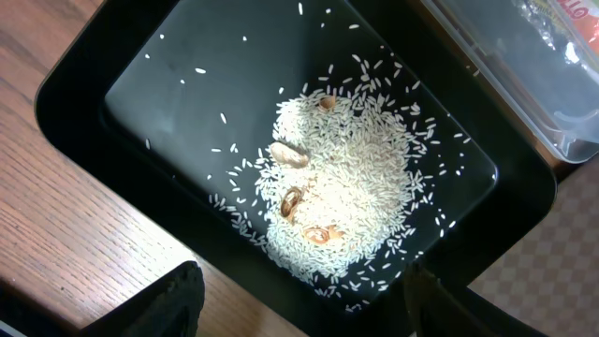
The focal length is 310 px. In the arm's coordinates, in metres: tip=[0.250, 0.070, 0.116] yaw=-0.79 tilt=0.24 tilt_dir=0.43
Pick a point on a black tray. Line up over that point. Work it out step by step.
Black tray: pixel (98, 129)
Going straight down, the gripper lands at: (286, 177)
Error right in the image: about -0.123 m
Error up in the image: about 0.033 m
Image right, in the arm's axes = (cos(yaw), sin(yaw)) = (cos(-0.79), sin(-0.79)) = (0.704, -0.710)
Image up, in the arm's axes = (-sin(yaw), cos(yaw)) = (0.710, 0.704)
Move = error right * image right + error up * image up = -0.123 * (0.704, -0.710) + 0.033 * (0.710, 0.704) = (-0.063, 0.111) m
Goal = tip + move = (0.250, 0.070) + (-0.063, 0.111) = (0.187, 0.181) m
Length of the move = sqrt((-0.063)^2 + 0.111^2) = 0.128 m
Already lined up (within 0.02 m)? 0.128 >= 0.02, so no
